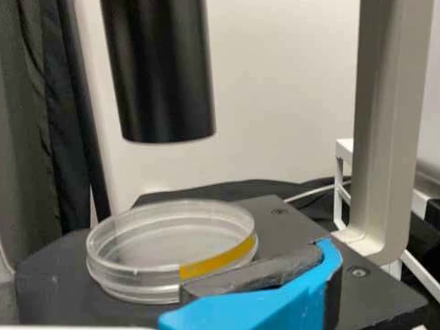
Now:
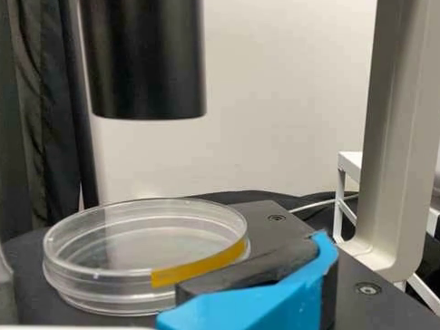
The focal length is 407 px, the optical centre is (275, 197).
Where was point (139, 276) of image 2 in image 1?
[169, 271]
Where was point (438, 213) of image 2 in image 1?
[427, 198]
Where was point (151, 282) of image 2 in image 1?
[179, 275]
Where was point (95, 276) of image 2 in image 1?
[135, 272]
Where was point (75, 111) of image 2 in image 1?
[80, 110]
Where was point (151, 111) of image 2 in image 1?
[172, 136]
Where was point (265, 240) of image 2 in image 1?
[269, 233]
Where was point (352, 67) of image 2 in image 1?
[346, 54]
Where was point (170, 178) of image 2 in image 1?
[174, 170]
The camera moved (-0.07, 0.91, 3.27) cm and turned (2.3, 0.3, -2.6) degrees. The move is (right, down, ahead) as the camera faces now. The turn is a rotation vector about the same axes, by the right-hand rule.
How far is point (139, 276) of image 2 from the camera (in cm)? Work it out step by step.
Same point in image 1: (169, 271)
Lens distortion: small
With the camera's turn undone = (169, 271) rotated by (-2.3, -0.3, 2.6) degrees = (162, 283)
Shift in x = 162 - 139 = 23 px
Pixels from centre = 162 - 275 = -113 px
Depth = (focal length · move right - pixels from centre · move ahead) / shift = (407 · (-0.07) - (-113) · 3.27) / 23 = (-28.49 - (-369.51)) / 23 = 341.02 / 23 = 14.8 cm
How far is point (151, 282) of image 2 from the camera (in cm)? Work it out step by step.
Same point in image 1: (179, 275)
Lens distortion: small
With the camera's turn undone = (179, 275) rotated by (-2.3, -0.3, 2.6) degrees = (172, 288)
Shift in x = 172 - 151 = 21 px
Pixels from centre = 172 - 275 = -103 px
Depth = (focal length · move right - pixels from centre · move ahead) / shift = (407 · (-0.07) - (-103) · 3.27) / 21 = (-28.49 - (-336.81)) / 21 = 308.32 / 21 = 14.7 cm
